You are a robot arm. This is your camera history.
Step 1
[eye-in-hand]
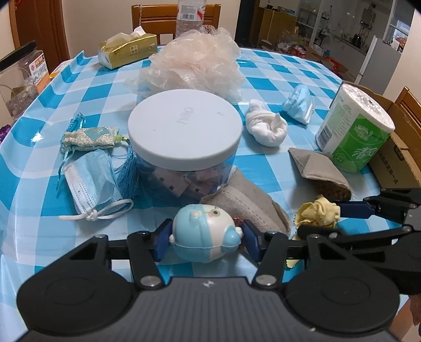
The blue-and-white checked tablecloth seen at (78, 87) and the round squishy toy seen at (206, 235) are sixteen inches apart.
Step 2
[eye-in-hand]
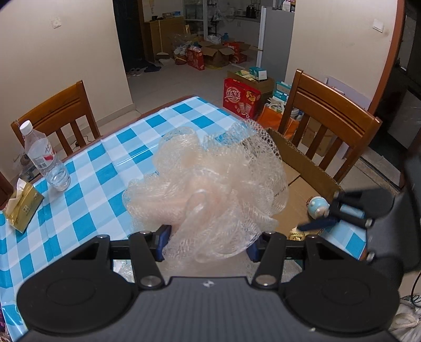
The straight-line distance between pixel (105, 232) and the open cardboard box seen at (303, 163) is nineteen inches.
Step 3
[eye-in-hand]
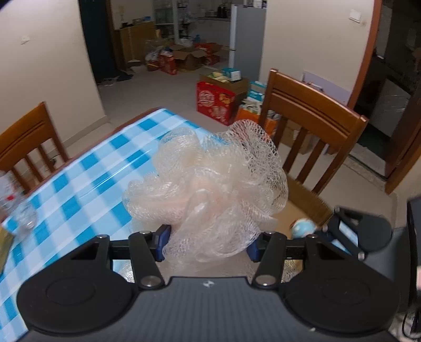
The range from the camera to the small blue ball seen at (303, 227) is twelve inches.
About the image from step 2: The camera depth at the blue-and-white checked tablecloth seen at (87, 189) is eighteen inches.
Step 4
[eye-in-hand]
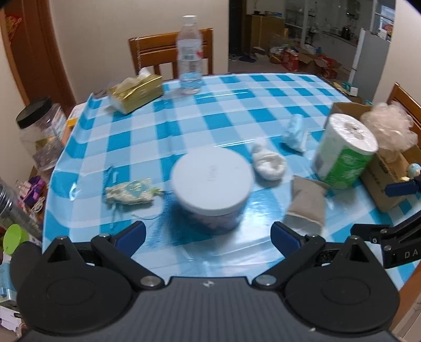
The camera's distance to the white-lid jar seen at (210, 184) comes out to nine inches.
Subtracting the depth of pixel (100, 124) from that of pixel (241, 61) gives one hundred inches.
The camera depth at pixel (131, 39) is twenty-seven inches.
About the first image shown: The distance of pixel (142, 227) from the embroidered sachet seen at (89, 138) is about five inches.
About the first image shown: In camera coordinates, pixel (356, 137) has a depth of eight inches.
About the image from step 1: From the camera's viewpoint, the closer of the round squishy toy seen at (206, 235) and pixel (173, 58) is the round squishy toy seen at (206, 235).
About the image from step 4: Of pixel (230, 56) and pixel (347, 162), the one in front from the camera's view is pixel (347, 162).
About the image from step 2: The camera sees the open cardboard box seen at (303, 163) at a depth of seventeen inches.
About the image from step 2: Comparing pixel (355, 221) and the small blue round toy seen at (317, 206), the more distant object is the small blue round toy seen at (317, 206).
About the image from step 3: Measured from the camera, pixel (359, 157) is sixty-three inches away.
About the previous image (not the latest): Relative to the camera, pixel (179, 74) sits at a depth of one hundred eleven inches.
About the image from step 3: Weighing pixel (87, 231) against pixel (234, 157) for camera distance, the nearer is pixel (234, 157).
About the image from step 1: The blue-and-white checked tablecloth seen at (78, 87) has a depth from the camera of thirteen inches.
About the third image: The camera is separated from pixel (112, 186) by eighteen inches.
